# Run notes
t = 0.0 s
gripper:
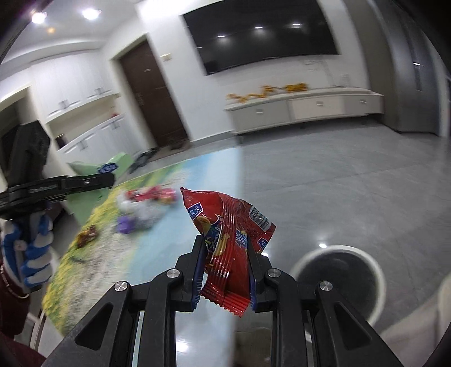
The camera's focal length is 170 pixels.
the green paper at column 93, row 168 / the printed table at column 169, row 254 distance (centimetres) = 17.3
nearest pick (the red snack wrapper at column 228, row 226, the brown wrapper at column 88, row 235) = red snack wrapper
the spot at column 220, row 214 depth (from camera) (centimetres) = 10.9
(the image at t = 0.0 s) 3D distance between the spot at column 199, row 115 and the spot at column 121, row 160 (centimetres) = 200.2
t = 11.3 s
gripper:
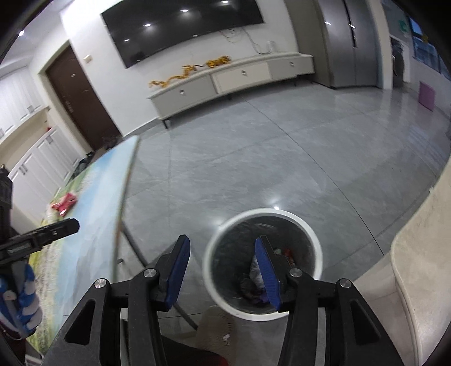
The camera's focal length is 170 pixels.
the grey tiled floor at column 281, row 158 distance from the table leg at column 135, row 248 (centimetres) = 81.5
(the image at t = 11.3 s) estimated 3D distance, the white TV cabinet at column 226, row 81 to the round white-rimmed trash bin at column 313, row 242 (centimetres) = 167.1
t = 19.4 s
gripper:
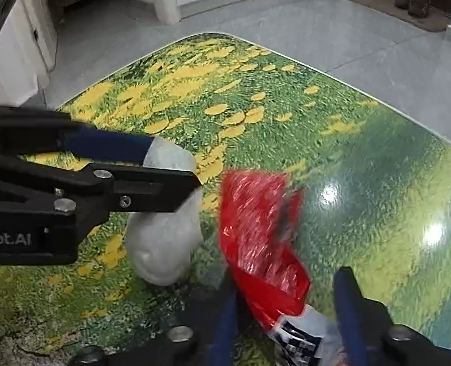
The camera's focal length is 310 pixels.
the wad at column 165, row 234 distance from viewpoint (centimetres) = 11.8
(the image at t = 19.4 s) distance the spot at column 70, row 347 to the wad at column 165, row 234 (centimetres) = 7.5
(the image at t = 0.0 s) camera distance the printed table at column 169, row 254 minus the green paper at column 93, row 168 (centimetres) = 9.6
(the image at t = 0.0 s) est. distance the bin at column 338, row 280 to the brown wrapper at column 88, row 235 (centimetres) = 74.6
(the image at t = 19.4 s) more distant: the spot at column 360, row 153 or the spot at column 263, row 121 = spot at column 263, row 121
